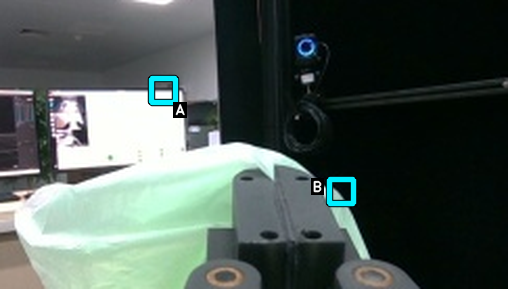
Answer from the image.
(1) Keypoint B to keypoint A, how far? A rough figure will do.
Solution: 106 centimetres
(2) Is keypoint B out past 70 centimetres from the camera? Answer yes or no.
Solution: yes
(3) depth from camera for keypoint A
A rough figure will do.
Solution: 217 centimetres
